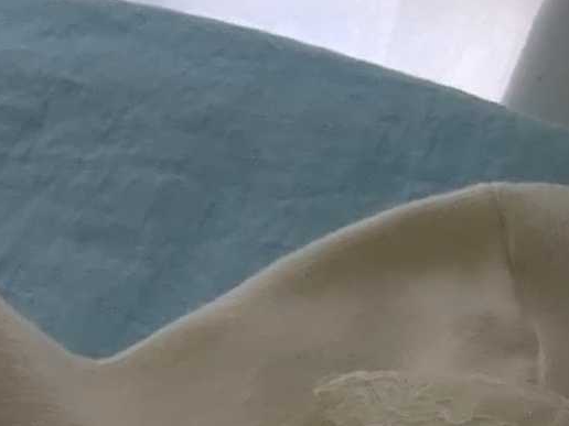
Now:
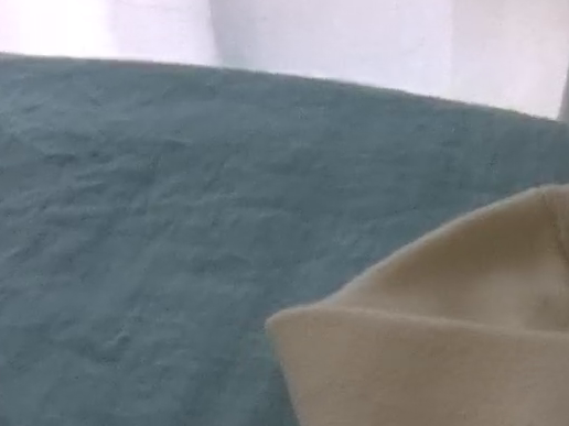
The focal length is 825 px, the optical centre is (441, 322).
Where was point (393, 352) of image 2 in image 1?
[304, 367]
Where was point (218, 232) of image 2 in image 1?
[108, 194]
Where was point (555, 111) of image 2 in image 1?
[500, 97]
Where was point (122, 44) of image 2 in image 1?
out of view
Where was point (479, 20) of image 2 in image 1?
out of view
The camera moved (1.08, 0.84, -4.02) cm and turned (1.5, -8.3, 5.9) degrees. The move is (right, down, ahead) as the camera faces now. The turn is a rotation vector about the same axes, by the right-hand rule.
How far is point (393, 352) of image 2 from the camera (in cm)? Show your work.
In image 1: (304, 367)
Lens distortion: small
Without the rotation = (304, 367) rotated by (-1.5, 8.3, -5.9) degrees = (431, 396)
Parallax in y = 396 - 352 = 44 px
Pixels from centre = 396 - 322 = 74 px
Depth = (focal length * move down - pixels from centre * move ahead) / parallax = (825 * 0.84 - 74 * (-4.02)) / 44 = (693 - (-297.48)) / 44 = 990.48 / 44 = 22.5 cm
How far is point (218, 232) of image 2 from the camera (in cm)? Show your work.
In image 1: (108, 194)
Lens distortion: too large to triangulate
Depth by eye ~ 28.0 cm
